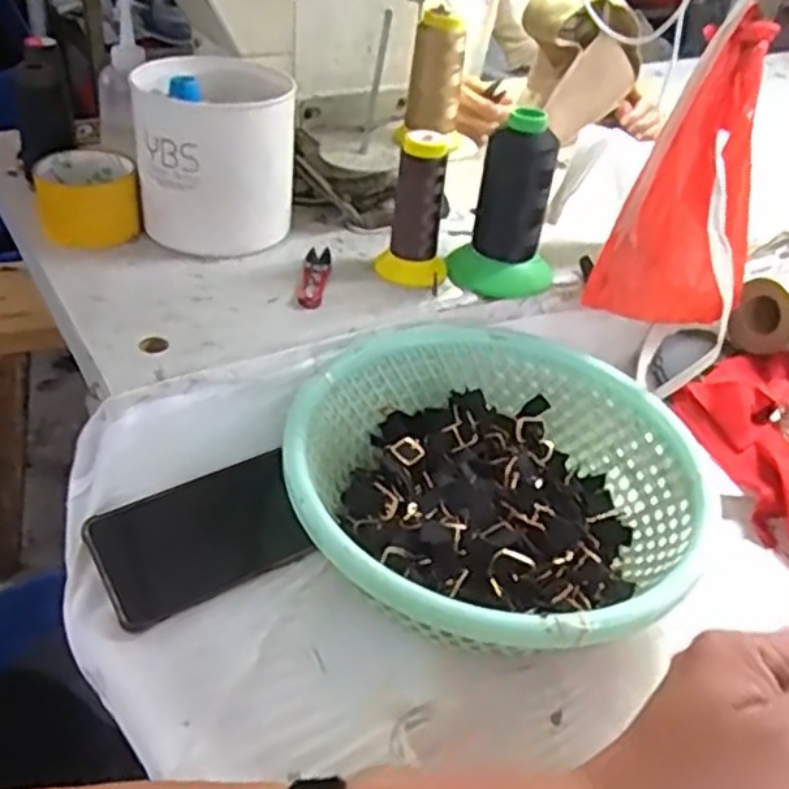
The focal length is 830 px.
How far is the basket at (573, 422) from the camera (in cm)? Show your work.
Edge pixels: (285, 487), (711, 487)
Physical size ~ 28.1 cm
Size in the image = 711 - 285 = 426 px
Depth = focal length * physical size / size in the image = 830 * 28.1 / 426 = 54.7 cm
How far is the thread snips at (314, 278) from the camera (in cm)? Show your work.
Edge pixels: (323, 247), (308, 309)
Physical size ~ 5.1 cm
Size in the image = sqrt((323 - 308)**2 + (309 - 247)**2) = 64 px
Depth = focal length * physical size / size in the image = 830 * 5.1 / 64 = 66.1 cm
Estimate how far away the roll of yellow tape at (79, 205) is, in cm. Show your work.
Edge pixels: (33, 197), (138, 197)
Physical size ~ 9.0 cm
Size in the image = 138 - 33 = 105 px
Depth = focal length * physical size / size in the image = 830 * 9.0 / 105 = 71.1 cm
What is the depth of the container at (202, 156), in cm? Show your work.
Edge pixels: (212, 55), (212, 258)
Physical size ~ 16.9 cm
Size in the image = 258 - 55 = 203 px
Depth = focal length * physical size / size in the image = 830 * 16.9 / 203 = 69.1 cm
